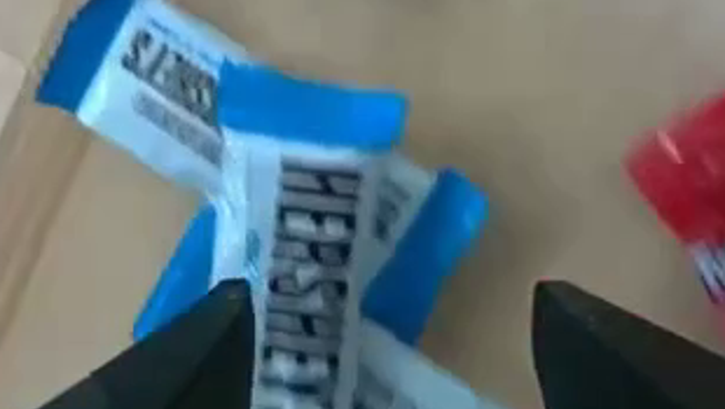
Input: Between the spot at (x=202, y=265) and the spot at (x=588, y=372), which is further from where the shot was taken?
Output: the spot at (x=202, y=265)
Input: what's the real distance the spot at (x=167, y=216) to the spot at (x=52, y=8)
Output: 53mm
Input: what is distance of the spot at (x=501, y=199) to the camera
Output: 146mm
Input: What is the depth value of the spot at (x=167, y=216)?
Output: 163mm
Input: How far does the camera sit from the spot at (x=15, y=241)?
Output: 172mm
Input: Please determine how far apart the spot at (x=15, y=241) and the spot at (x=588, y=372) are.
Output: 136mm
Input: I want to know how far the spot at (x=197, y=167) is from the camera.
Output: 149mm
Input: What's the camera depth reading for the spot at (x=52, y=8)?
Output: 162mm
